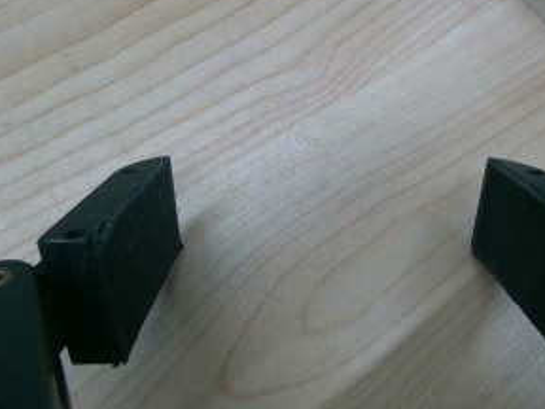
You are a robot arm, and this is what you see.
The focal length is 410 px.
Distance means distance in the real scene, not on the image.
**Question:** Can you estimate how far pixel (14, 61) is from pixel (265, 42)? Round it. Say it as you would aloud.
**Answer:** Eight centimetres.

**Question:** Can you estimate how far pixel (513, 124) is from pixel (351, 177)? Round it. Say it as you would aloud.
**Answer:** Five centimetres.

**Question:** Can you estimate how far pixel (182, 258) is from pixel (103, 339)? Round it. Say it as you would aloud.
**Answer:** Four centimetres.

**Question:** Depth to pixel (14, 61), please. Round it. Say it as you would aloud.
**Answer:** Thirteen centimetres.

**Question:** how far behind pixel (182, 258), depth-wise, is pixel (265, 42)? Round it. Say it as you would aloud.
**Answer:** Three centimetres.

